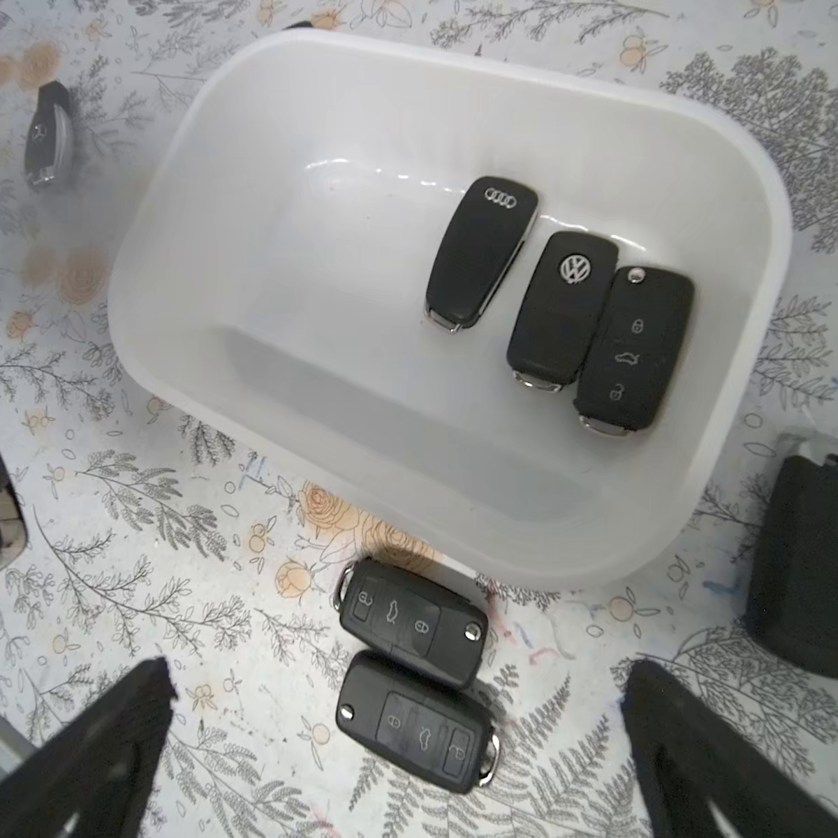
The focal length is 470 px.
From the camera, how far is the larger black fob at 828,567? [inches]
7 in.
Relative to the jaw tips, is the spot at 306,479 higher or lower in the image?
Higher.
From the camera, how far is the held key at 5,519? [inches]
7 in.
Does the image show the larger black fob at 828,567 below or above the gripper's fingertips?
Above.
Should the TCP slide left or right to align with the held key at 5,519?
Left.
